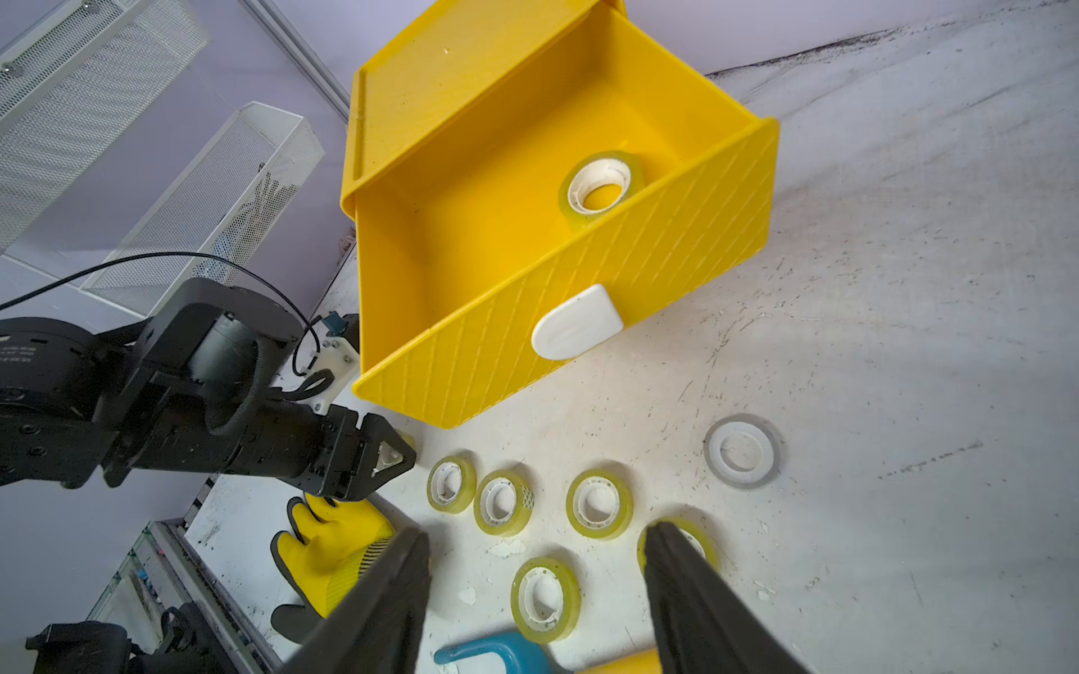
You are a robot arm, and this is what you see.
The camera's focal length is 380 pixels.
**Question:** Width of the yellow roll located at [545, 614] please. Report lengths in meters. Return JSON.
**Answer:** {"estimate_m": 0.051}

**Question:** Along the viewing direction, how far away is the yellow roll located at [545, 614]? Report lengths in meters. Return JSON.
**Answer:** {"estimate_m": 0.277}

